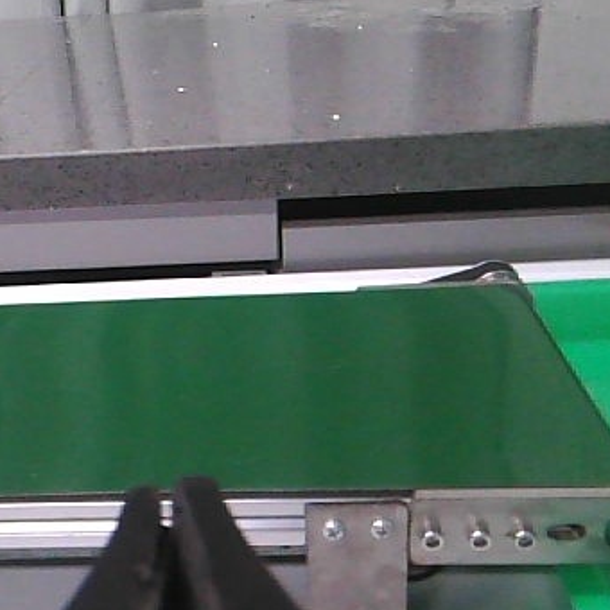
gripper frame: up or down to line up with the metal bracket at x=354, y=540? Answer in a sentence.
In the tool frame, the vertical direction toward the metal bracket at x=354, y=540 is down.
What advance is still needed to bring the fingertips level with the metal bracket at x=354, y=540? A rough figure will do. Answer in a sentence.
The along-axis distance from the fingertips to the metal bracket at x=354, y=540 works out to 13 centimeters.
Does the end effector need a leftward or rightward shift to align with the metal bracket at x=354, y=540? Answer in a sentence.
Relative to my fingers, the metal bracket at x=354, y=540 is on my right.
